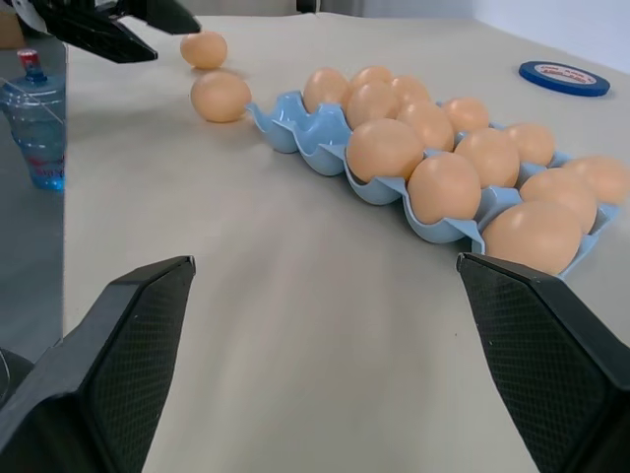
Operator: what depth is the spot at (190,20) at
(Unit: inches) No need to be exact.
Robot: From the viewpoint of this photo, the spot at (190,20) is 14 in away.
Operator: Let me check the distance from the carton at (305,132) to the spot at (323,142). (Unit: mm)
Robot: As the crow flies, the carton at (305,132) to the spot at (323,142) is 17 mm.
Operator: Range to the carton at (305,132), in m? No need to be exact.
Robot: The carton at (305,132) appears at a camera distance of 0.29 m.
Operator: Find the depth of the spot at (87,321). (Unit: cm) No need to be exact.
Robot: In camera coordinates, the spot at (87,321) has a depth of 6 cm.
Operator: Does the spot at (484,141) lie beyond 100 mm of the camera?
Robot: Yes
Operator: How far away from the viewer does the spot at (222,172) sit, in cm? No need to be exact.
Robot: The camera is separated from the spot at (222,172) by 29 cm.
